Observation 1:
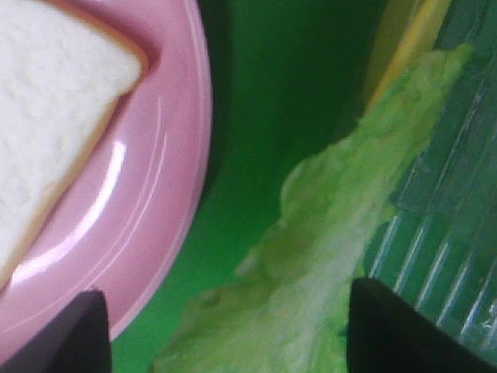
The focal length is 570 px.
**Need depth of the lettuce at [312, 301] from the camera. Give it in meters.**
around 0.148m

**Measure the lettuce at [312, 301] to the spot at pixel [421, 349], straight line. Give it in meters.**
around 0.059m

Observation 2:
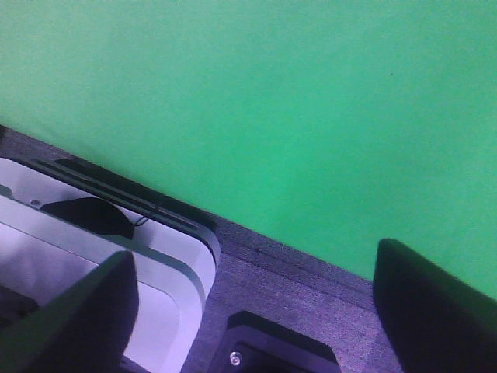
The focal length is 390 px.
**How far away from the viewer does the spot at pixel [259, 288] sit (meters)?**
around 1.140m

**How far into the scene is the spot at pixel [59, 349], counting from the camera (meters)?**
around 0.073m

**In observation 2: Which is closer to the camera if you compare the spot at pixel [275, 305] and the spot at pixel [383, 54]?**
the spot at pixel [383, 54]

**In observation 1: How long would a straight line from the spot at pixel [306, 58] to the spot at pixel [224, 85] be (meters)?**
around 0.029m

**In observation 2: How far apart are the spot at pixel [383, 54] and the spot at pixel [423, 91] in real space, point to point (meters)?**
around 0.044m

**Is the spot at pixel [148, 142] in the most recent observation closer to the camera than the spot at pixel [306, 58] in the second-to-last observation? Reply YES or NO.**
NO

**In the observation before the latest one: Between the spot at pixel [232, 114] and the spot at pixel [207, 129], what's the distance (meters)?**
around 0.030m

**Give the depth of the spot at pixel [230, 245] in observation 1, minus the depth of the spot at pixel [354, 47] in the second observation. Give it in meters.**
-0.113m

